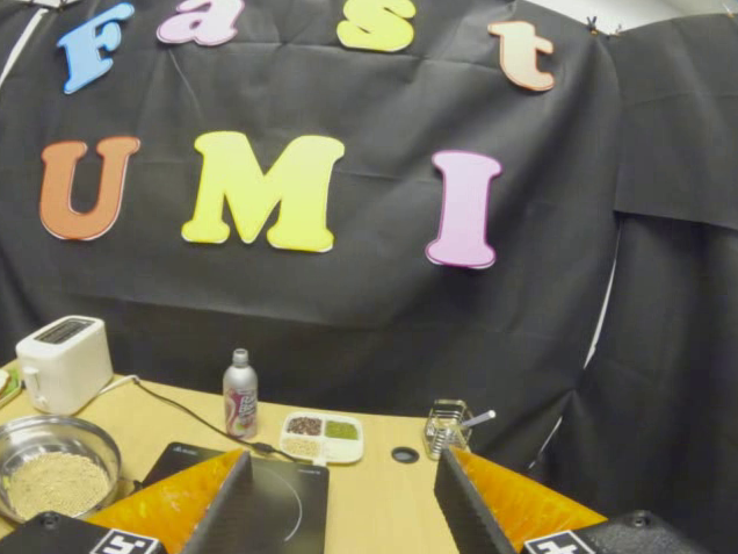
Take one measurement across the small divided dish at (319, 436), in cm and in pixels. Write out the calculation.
Actual size ≈ 15.8 cm
Edges: (281, 433), (362, 444)
Size in pixels = √((362 − 281)² + (444 − 433)²) = 82 px
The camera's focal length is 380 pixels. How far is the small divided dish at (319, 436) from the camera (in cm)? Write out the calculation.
Distance = focal length × actual size ÷ size in pixels = 380 × 15.8 ÷ 82 = 73.2 cm
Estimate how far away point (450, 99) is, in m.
0.763
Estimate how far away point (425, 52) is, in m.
0.732
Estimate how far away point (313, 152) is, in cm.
78.8
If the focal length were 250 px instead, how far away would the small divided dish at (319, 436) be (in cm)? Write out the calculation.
Distance = focal length × actual size ÷ size in pixels = 250 × 15.8 ÷ 82 = 48.2 cm
